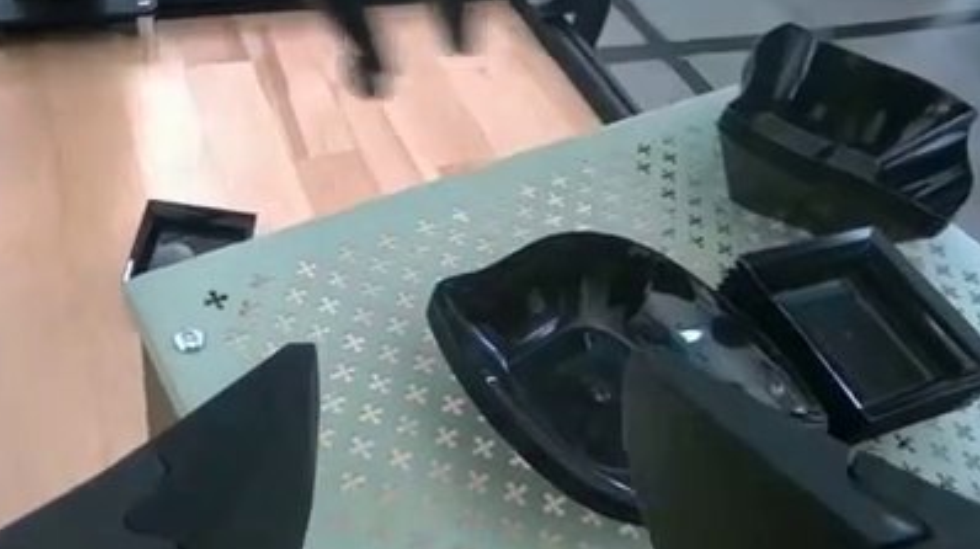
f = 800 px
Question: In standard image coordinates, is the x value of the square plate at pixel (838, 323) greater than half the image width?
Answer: yes

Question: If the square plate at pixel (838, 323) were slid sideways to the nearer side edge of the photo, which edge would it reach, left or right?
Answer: right

